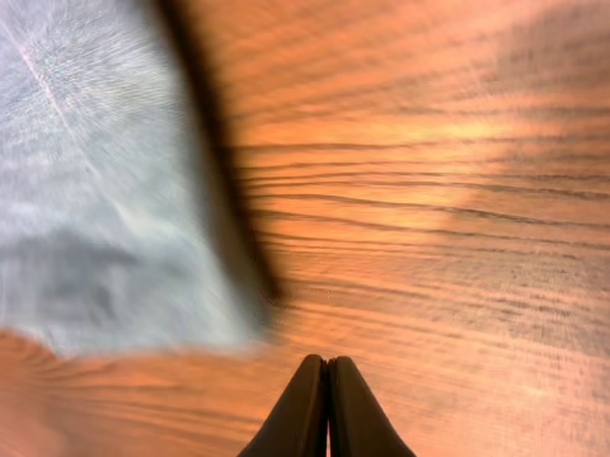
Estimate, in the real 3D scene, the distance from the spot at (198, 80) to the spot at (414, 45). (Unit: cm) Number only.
10

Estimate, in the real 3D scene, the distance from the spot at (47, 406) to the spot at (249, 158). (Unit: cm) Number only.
40

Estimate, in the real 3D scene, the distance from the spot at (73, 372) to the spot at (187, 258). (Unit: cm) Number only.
22

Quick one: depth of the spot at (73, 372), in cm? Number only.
37

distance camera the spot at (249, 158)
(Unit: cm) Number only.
19

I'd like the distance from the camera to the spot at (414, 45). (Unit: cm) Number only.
14

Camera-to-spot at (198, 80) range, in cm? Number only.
19

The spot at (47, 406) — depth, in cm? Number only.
43

